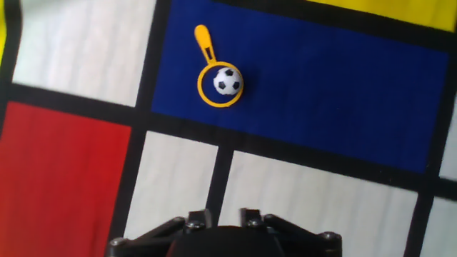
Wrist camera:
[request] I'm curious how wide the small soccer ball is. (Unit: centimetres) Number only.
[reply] 3.3
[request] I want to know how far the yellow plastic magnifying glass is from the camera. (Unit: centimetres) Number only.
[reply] 42.6
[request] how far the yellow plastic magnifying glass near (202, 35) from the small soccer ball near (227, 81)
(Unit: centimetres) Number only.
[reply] 8.0
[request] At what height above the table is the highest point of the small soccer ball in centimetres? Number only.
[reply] 3.4
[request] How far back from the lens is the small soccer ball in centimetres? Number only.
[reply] 39.4
